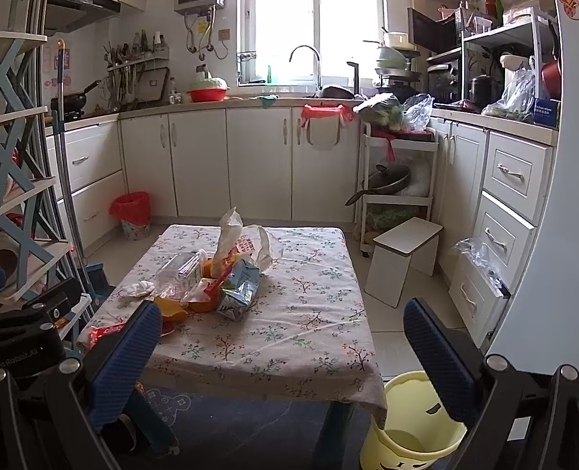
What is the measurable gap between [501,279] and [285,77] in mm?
1879

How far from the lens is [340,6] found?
1680 millimetres

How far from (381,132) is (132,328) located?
1.365 m

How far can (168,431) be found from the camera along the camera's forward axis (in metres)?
0.599

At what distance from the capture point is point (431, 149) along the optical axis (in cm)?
125.8

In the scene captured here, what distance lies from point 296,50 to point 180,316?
202.5cm

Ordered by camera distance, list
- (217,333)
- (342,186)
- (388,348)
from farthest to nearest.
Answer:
(342,186), (388,348), (217,333)

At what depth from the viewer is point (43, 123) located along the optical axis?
1.869 ft

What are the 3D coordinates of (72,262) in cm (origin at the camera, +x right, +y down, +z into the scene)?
(-68.5, 9.6, 75.6)

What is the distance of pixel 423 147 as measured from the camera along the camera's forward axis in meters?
1.255

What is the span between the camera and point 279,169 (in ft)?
5.375

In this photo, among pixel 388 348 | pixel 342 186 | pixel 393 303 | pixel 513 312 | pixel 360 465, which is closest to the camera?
pixel 513 312

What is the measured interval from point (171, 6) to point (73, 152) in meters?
1.400

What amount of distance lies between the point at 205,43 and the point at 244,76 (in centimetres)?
40.0

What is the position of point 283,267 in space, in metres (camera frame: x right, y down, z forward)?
(-0.013, 0.071, 0.656)

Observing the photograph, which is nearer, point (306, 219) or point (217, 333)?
point (217, 333)

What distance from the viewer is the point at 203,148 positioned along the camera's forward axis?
162.4 cm

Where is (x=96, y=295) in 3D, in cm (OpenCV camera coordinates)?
(-78.6, 25.7, 101.5)

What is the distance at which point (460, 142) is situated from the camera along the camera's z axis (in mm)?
1047

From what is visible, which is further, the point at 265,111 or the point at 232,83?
the point at 232,83

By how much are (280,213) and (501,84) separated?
1405 millimetres

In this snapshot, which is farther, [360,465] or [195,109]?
[195,109]

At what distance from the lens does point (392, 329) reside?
1.040 meters
